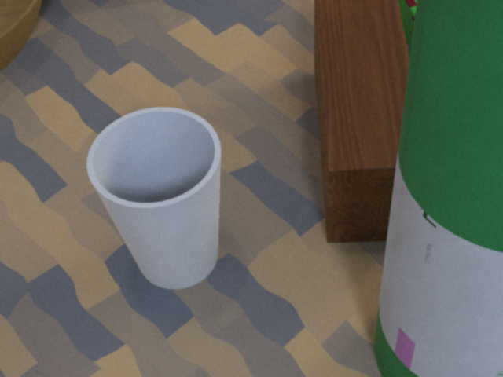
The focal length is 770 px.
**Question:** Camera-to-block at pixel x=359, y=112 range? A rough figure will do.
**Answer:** It's about 44 centimetres away.

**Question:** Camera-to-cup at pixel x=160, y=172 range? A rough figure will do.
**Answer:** It's about 44 centimetres away.

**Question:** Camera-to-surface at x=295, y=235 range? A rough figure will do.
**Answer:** It's about 47 centimetres away.

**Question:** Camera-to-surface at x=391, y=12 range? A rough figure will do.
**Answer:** It's about 49 centimetres away.

